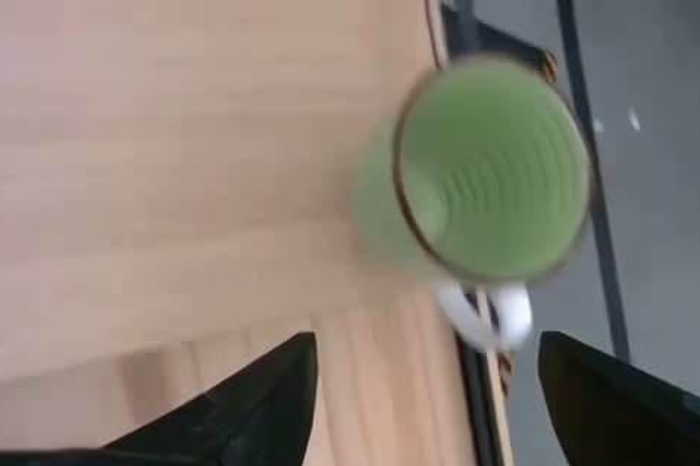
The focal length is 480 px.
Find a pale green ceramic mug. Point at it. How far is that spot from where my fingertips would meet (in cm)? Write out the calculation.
Where the fingertips would meet: at (436, 346), depth ~ 10.9 cm
Pale green ceramic mug: at (496, 149), depth ~ 21.0 cm
Ahead = object depth - fingertip depth = 21.0 - 10.9 = 10.1 cm
Right of the fingertips ~ 3.7 cm
Down from the fingertips ~ -7.0 cm
Straight-line distance = sqrt(ahead**2 + right**2 + down**2) = sqrt(10.1**2 + 3.7**2 + (-7.0)**2) = 12.8 cm
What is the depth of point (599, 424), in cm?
8.2
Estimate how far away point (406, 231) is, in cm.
18.0
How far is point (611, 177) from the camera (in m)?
1.499
